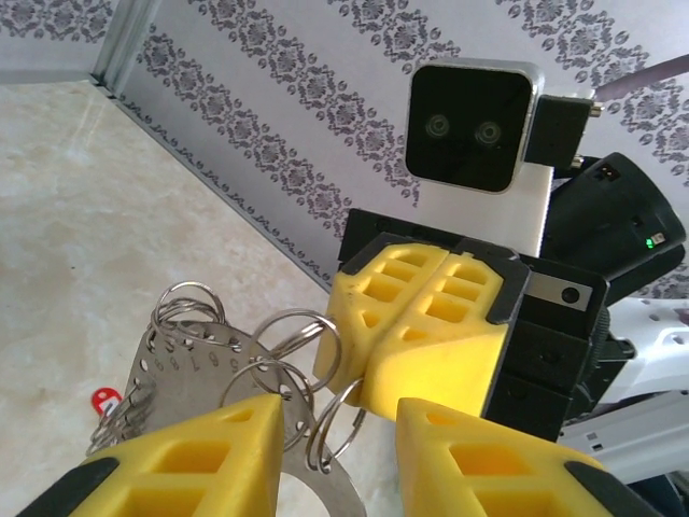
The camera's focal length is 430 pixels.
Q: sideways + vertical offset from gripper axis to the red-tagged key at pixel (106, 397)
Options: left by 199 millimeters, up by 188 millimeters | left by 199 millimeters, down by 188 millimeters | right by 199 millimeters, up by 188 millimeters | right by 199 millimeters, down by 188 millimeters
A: left by 199 millimeters, down by 188 millimeters
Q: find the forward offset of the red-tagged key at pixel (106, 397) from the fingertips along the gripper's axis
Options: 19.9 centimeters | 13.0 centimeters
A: 19.9 centimeters
